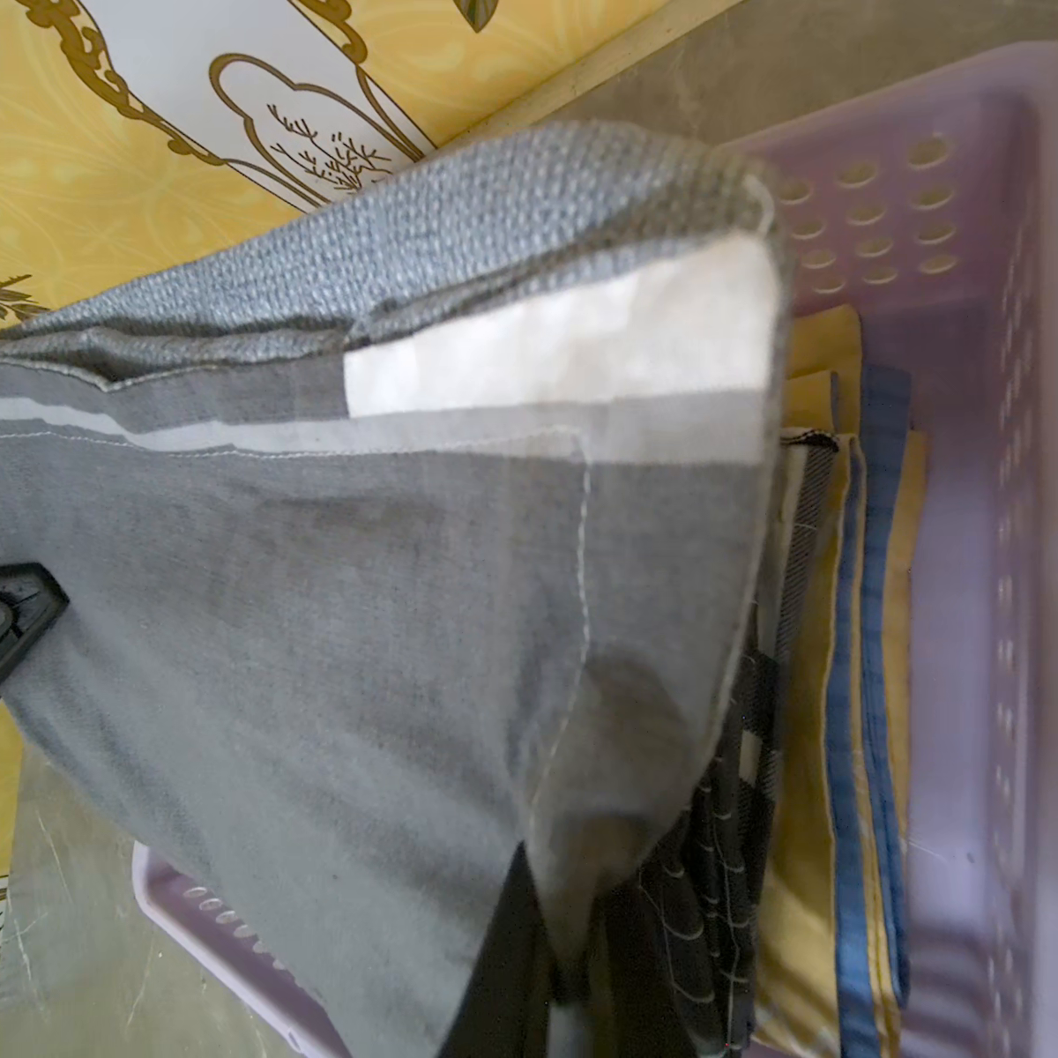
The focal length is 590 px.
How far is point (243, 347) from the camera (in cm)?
11.3
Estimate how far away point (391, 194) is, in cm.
9.0
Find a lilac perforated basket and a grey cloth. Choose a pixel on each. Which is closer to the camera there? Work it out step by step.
Lilac perforated basket: at (949, 192), depth ≈ 14.4 cm
Grey cloth: at (391, 655), depth ≈ 10.9 cm
Compare the depths: 10.9 < 14.4
Closer to the camera: grey cloth
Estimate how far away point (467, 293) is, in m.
0.08
